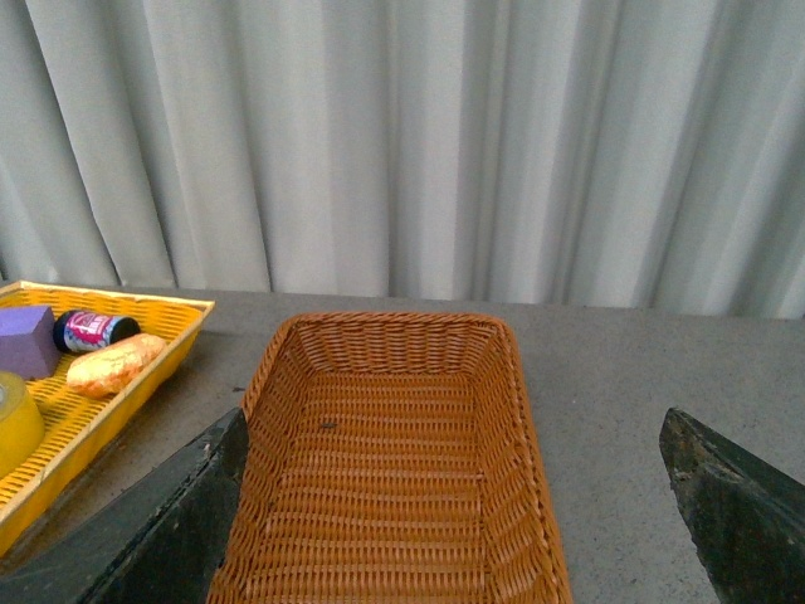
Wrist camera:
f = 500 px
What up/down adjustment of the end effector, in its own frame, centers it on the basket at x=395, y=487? down: 10.3 inches
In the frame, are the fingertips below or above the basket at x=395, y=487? above
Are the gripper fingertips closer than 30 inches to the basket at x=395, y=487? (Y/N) Y
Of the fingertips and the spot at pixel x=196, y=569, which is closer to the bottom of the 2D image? the spot at pixel x=196, y=569
